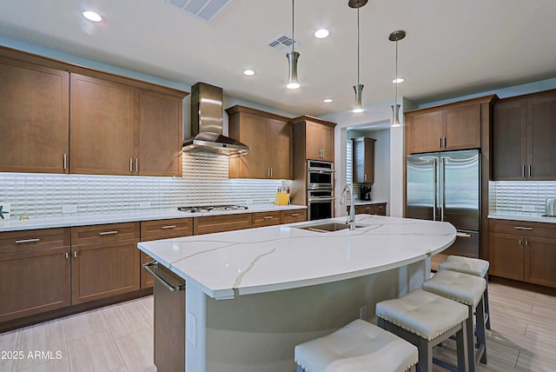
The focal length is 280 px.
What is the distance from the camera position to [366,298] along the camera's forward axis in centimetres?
201

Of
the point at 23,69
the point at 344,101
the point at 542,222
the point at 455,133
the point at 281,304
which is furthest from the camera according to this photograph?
the point at 344,101

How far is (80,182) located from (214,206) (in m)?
1.69

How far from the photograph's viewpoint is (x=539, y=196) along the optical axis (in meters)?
3.79

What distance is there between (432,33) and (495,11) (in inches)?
18.2

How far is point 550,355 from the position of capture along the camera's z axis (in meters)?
2.10

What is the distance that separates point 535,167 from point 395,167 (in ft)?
5.50

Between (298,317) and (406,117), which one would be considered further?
(406,117)

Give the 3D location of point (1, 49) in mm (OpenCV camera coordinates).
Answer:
(-2421, -1190, 2461)

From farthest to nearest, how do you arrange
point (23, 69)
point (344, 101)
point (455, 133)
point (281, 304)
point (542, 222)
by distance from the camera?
point (344, 101), point (455, 133), point (542, 222), point (23, 69), point (281, 304)

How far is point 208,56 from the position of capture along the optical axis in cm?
304

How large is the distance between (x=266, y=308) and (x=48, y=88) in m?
2.91

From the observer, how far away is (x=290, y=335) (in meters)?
1.60

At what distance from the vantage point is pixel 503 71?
3422 mm

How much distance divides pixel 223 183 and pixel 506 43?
376 centimetres

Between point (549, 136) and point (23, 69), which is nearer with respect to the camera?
point (23, 69)

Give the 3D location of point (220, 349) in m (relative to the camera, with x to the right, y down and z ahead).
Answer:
(-0.27, 0.77, 1.33)

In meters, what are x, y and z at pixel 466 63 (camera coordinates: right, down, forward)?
(2.14, -1.39, 3.21)

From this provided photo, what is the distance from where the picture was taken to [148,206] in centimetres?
362

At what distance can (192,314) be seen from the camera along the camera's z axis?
1.33 metres

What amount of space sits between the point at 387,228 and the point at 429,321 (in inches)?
42.8

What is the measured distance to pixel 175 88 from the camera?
3742mm

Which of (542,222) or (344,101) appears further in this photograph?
(344,101)
